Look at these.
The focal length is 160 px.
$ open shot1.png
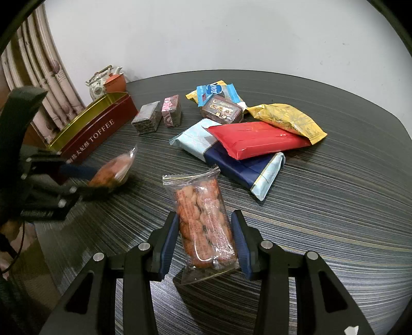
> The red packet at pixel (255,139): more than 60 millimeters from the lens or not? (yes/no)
Yes
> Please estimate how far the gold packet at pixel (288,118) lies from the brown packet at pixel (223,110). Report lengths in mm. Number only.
79
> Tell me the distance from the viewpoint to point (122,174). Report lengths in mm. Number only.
157
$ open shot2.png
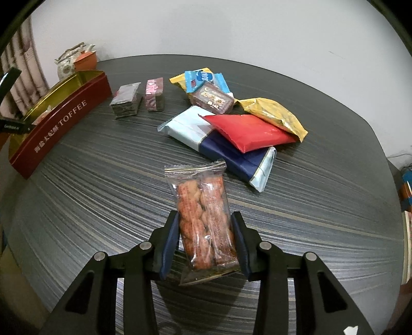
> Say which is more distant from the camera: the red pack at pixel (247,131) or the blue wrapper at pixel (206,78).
blue wrapper
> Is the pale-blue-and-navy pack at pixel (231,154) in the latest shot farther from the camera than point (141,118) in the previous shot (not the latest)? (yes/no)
No
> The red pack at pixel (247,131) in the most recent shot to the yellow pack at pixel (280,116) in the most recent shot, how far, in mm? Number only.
62
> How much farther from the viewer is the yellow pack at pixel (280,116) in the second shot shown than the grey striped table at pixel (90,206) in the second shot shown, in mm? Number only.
30
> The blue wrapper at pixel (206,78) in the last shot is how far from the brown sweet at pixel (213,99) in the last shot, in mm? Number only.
40
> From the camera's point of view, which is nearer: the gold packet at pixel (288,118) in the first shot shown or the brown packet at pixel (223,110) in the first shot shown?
gold packet
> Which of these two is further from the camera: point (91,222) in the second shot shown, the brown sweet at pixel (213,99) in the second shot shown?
brown sweet at pixel (213,99) in the second shot shown
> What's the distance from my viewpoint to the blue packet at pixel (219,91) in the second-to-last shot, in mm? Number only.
199
